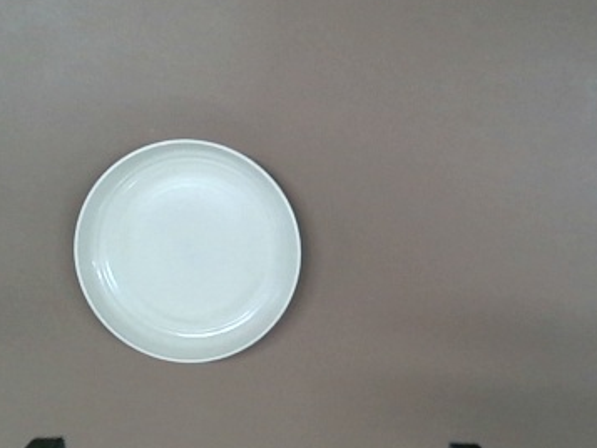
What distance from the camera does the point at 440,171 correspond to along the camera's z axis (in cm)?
58.1

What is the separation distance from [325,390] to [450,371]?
0.119 m

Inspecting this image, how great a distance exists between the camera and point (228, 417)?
613 mm

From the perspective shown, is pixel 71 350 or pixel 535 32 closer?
pixel 535 32

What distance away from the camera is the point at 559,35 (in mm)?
564

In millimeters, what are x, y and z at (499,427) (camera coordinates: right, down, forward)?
(190, 193, 611)

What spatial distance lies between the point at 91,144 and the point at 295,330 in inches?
9.85

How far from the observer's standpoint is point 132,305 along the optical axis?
0.592 metres

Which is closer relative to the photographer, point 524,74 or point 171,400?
point 524,74

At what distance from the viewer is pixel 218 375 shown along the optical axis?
23.93 inches

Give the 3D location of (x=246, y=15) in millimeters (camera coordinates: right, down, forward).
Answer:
(-45, -182, 565)

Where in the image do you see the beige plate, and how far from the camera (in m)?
(188, 249), 0.587 m

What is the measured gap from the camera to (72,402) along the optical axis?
2.011 ft

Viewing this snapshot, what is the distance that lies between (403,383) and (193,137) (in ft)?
0.981

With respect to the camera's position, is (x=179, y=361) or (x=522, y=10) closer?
(x=522, y=10)

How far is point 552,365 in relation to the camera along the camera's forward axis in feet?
1.978

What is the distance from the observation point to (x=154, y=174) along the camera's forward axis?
57.3cm

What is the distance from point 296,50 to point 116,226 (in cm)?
22.4
